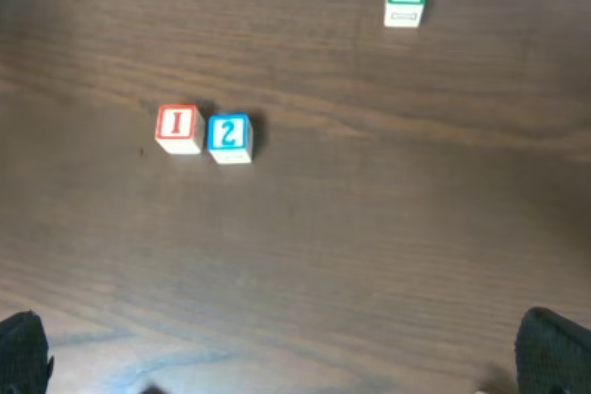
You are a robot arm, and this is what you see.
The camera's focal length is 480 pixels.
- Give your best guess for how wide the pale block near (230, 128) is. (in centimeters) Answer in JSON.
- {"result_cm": 3.3}
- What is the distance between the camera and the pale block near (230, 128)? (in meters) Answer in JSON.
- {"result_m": 0.371}
